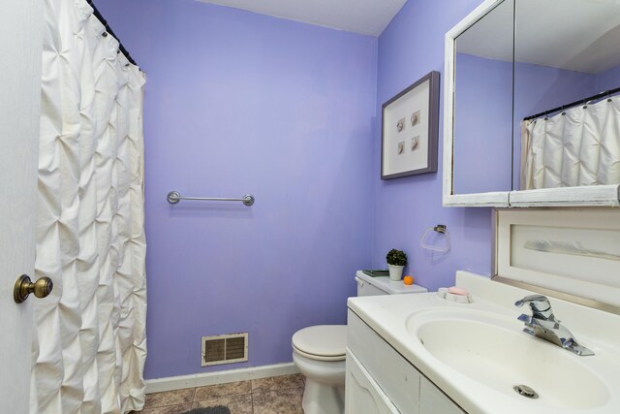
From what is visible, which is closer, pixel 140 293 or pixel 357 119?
pixel 140 293

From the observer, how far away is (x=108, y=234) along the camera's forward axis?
1058 mm

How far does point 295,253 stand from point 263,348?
2.01 ft

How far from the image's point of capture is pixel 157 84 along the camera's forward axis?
1.53 meters

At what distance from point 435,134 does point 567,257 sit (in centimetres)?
70

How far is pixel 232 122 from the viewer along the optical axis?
1636 mm

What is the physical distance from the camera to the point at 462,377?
525 millimetres

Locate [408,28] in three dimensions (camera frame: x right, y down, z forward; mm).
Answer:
(539, -976, 1499)

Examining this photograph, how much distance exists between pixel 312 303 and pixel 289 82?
1.41 metres

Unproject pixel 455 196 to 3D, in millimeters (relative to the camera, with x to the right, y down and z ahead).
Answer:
(557, -41, 1045)

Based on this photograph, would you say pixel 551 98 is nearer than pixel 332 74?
Yes

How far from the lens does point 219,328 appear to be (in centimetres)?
163

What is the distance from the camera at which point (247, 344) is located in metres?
1.66

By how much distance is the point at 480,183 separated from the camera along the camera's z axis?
98cm

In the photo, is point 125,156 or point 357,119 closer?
point 125,156

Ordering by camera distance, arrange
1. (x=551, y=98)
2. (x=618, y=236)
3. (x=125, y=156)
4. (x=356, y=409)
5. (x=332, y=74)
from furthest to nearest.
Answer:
(x=332, y=74) > (x=125, y=156) > (x=356, y=409) > (x=551, y=98) > (x=618, y=236)

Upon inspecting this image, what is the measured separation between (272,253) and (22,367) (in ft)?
3.92

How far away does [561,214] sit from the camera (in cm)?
76

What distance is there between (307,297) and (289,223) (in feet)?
1.60

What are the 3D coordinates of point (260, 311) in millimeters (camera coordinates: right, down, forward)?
(-307, 644, 1685)

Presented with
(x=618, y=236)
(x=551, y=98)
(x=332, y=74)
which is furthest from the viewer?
(x=332, y=74)

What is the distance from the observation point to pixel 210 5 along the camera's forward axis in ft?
5.18

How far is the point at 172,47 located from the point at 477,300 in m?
1.92
